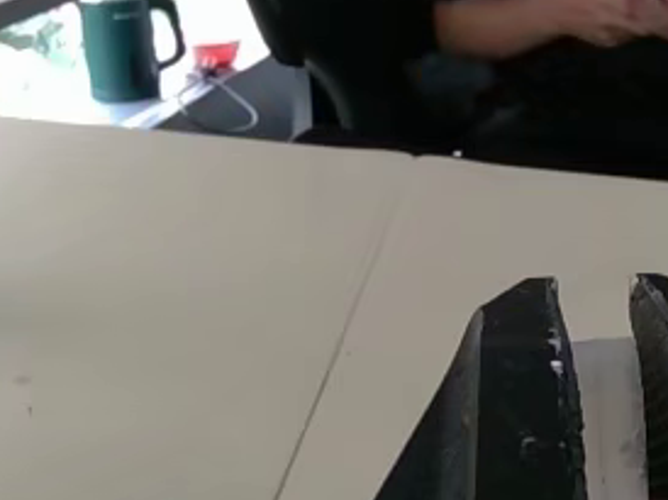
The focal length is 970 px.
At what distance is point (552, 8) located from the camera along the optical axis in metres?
1.007

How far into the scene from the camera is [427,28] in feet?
3.855

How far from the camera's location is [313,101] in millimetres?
1171

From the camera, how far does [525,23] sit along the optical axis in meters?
1.046

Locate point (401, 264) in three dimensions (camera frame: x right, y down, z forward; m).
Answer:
(0.039, 0.008, 0.552)

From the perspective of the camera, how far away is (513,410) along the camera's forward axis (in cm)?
7.1

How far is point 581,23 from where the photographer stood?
3.209 feet

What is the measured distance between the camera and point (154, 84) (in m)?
1.648

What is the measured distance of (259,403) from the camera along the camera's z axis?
17.54 inches

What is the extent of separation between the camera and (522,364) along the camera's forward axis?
3.04 inches

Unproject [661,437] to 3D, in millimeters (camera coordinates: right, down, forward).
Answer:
(27, 16, 77)

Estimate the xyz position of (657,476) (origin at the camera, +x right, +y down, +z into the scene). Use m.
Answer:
(0.027, 0.019, 0.077)
